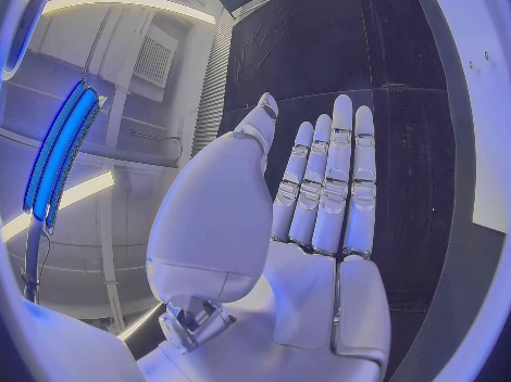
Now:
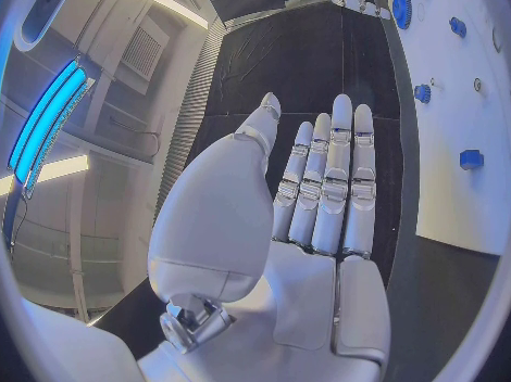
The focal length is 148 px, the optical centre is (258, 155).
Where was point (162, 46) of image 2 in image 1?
[172, 50]
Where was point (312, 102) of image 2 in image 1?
[338, 80]
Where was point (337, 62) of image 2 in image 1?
[359, 32]
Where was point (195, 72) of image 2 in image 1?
[208, 69]
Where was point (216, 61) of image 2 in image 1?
[229, 54]
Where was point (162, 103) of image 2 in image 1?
[180, 106]
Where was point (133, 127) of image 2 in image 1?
[153, 135]
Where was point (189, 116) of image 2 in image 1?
[208, 115]
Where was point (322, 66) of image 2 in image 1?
[343, 39]
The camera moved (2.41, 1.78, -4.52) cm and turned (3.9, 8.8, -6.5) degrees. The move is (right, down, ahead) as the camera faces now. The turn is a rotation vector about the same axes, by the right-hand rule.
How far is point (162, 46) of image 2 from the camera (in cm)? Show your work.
Match in image 1: (172, 50)
Lens distortion: too large to triangulate
Depth by eye ≈ 165.5 cm
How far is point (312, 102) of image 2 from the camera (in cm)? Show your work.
Match in image 1: (338, 80)
Lens distortion: too large to triangulate
Depth by eye ≈ 72.1 cm
